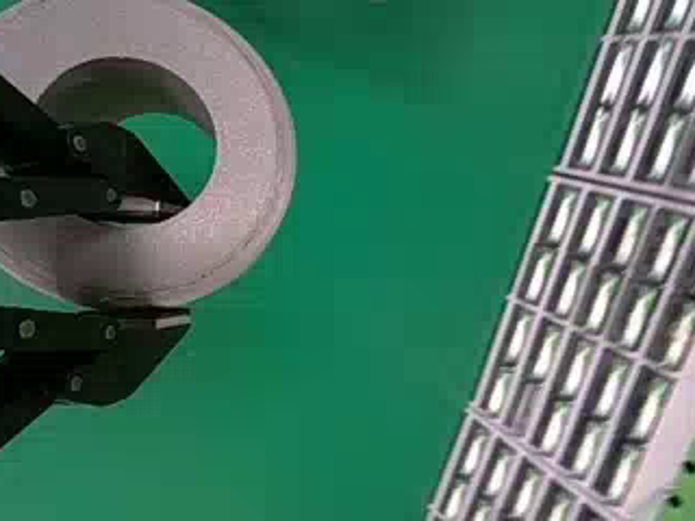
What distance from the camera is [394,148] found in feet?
1.425

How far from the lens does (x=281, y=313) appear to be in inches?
16.74

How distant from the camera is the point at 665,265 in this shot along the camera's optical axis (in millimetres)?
451

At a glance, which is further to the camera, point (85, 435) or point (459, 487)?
point (459, 487)

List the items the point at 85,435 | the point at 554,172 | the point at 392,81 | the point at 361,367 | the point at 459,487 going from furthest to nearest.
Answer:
the point at 459,487, the point at 554,172, the point at 361,367, the point at 392,81, the point at 85,435

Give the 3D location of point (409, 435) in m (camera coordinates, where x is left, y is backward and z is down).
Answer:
(-0.078, -0.583, 0.220)

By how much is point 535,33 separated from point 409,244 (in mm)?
262

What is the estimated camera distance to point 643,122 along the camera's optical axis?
48.9 cm

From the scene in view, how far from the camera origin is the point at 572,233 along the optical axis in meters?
0.539

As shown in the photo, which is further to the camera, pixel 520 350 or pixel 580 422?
pixel 520 350

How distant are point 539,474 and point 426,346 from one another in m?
0.206

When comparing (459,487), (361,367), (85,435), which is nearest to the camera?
(85,435)

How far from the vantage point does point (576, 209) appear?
539 millimetres

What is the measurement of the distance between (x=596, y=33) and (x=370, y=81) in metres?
0.328

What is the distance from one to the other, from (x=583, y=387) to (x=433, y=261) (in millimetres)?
224

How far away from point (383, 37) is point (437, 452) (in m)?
0.518

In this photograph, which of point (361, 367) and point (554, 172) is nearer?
point (361, 367)

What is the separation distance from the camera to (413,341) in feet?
1.748

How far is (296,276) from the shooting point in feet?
1.383

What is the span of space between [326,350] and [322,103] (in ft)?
0.764

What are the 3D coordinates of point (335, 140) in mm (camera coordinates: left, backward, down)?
(9, -400, -102)

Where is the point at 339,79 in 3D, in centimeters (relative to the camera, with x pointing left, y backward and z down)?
(0.6, -38.4, -14.8)

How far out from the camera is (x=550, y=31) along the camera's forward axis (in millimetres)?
494
